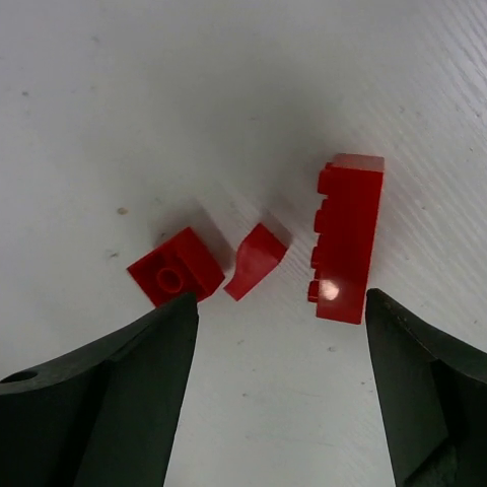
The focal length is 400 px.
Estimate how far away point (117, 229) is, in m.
0.208
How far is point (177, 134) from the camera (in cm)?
18.2
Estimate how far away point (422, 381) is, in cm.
8.3
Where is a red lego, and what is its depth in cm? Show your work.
Location: (260, 253)
Opposite edges: (225, 289), (275, 237)
Size in the image = sqrt((275 - 225)^2 + (289 - 237)^2) = 72 px
Physical size ≈ 3.4 cm
Depth = focal length * physical size / size in the image = 400 * 3.4 / 72 = 18.9 cm
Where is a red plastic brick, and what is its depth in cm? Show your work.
Location: (350, 180)
Opposite edges: (319, 235), (373, 241)
Size in the image = sqrt((373 - 319)^2 + (241 - 235)^2) = 54 px
Physical size ≈ 2.0 cm
Depth = focal length * physical size / size in the image = 400 * 2.0 / 54 = 14.8 cm
